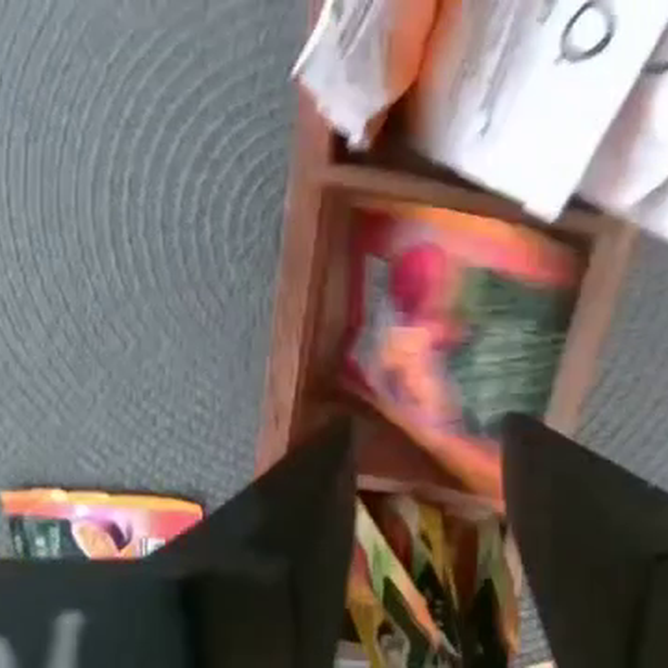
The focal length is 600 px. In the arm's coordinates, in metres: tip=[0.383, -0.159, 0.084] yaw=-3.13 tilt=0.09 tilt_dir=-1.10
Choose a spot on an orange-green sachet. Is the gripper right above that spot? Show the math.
Orange-green sachet: pixel (457, 344)
Going straight down, the gripper lands at: (424, 360)
Offset right in the image ≈ 0.008 m
Offset up in the image ≈ 0.006 m
Image right, in the arm's axes = (cos(yaw), sin(yaw)) = (cos(-3.13), sin(-3.13)) = (-1.000, -0.012)
Image up, in the arm's axes = (-sin(yaw), cos(yaw)) = (0.012, -1.000)
Move = offset right × image right + offset up × image up = 0.008 × (-1.000, -0.012) + 0.006 × (0.012, -1.000) = (-0.008, -0.006) m
Target = tip + move = (0.383, -0.159) + (-0.008, -0.006) = (0.375, -0.165) m
Length of the move = √((-0.008)² + (-0.006)²) = 0.010 m
Lined up (within 0.02 m)? 0.010 < 0.02, so yes
